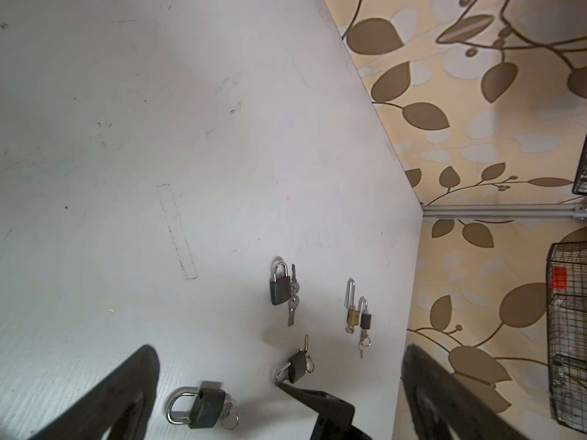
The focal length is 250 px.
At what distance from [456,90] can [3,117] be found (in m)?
0.660

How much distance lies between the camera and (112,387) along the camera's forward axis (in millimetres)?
69

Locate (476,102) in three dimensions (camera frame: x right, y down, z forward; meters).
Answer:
(0.378, -0.228, 0.528)

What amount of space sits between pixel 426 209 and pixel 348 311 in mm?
629

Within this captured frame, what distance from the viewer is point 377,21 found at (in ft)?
1.448

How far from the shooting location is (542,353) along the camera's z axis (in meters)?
0.657

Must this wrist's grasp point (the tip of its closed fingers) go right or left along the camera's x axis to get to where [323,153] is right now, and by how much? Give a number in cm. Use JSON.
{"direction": "right", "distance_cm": 5.4}

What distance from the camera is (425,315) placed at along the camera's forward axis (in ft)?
2.742

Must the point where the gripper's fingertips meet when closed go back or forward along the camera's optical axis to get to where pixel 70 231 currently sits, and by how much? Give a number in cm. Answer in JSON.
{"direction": "forward", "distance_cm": 7.4}

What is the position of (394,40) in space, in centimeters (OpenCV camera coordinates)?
(18.5, -31.0, 46.4)

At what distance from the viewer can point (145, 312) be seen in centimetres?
20.6

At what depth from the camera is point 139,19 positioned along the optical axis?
0.199m

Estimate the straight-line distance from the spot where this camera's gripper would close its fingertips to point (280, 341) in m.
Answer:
0.267

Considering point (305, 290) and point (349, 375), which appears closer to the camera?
point (305, 290)

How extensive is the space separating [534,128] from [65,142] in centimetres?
78.3

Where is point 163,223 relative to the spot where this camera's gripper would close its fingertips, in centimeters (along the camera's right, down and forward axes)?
(-11.3, -4.8, 12.3)

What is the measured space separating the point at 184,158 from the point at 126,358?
0.554ft

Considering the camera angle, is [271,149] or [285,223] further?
[285,223]

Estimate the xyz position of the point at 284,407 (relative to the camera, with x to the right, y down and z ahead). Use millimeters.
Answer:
(-14, 249, 346)

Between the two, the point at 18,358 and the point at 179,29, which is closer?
the point at 18,358

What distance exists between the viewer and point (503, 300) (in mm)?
740

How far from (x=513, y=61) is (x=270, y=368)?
614 millimetres

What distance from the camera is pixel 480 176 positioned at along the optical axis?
718 mm

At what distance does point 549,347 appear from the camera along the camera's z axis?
1.892ft

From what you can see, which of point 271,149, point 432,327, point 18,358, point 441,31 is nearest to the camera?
point 18,358

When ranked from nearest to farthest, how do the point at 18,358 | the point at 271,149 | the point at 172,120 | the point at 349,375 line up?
1. the point at 18,358
2. the point at 172,120
3. the point at 271,149
4. the point at 349,375

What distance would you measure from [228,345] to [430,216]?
89.6 cm
